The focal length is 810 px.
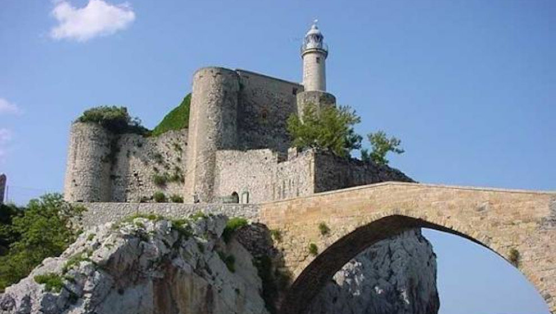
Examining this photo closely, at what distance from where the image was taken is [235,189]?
4384cm

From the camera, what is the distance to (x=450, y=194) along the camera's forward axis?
29.3 m

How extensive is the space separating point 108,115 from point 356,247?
78.0 ft

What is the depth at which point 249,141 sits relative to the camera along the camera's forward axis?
48.6 meters

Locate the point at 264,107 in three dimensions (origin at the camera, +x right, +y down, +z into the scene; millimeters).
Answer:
(-821, -3111, 50125)

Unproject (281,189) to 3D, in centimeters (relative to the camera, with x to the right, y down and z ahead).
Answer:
(15, 158, 3981)

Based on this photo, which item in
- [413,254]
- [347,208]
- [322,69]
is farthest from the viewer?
[322,69]

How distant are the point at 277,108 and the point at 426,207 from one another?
2203 cm

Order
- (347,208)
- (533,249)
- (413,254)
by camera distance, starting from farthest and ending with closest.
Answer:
(413,254), (347,208), (533,249)

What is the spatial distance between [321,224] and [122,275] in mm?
8645

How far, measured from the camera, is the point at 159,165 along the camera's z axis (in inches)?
1982

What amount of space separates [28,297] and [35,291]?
11.9 inches

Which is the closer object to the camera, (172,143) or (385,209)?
(385,209)

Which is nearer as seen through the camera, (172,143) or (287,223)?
(287,223)

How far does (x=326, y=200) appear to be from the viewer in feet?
108

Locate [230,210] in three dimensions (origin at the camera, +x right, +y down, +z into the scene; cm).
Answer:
(-207, 236, 3519)

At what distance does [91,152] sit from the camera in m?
50.8

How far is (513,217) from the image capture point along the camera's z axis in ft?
90.3

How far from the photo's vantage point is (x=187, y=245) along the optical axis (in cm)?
3109

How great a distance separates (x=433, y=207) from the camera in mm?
29672

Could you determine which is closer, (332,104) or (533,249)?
(533,249)

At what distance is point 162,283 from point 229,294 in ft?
11.1

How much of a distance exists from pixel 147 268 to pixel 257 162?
14.1 metres
